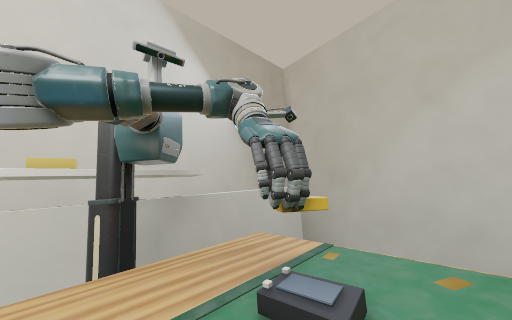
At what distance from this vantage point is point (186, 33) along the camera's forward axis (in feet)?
6.103

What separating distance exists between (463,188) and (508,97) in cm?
68.4

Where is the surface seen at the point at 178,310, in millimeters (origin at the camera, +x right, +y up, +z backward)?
(-126, -244, -318)

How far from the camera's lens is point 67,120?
10.68 inches

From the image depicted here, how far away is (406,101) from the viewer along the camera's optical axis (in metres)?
1.777

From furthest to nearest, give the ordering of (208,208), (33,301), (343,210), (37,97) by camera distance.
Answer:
(343,210)
(208,208)
(33,301)
(37,97)

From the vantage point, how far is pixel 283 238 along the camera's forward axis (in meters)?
0.698

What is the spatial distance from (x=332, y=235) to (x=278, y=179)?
2.319 metres

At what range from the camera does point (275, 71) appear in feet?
8.978

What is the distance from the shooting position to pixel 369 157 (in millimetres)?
1982

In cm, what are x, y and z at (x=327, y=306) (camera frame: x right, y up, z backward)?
(9.0, -18.5, -24.8)

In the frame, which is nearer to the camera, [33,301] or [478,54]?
[33,301]

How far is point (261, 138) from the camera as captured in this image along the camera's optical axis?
0.261 metres

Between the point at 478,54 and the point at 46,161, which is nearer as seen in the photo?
the point at 46,161

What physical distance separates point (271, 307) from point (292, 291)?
0.120 ft

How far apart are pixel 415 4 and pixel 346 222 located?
2150 millimetres

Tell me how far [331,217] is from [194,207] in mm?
1684

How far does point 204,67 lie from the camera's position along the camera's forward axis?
194.4cm

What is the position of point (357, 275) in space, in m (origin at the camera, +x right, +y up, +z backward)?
(0.199, -0.226, -0.384)

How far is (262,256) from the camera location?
535 millimetres

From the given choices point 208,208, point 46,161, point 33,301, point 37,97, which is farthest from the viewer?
point 208,208

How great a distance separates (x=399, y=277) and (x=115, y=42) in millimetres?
2010

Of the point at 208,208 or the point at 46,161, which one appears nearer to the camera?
the point at 46,161
